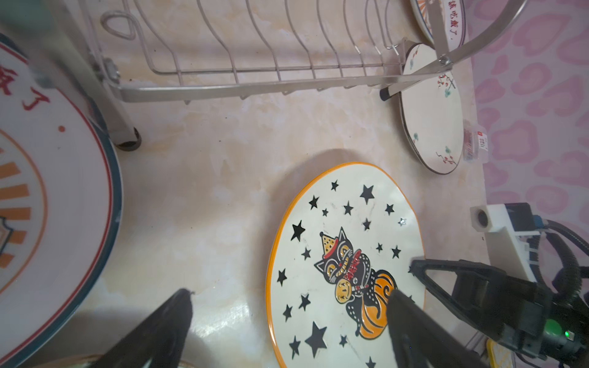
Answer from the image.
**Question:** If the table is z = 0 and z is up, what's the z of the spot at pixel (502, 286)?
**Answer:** About 100 mm

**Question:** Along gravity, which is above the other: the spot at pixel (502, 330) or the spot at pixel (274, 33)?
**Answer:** The spot at pixel (502, 330)

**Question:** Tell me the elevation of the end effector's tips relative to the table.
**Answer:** About 95 mm

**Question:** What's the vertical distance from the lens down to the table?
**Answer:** About 179 mm

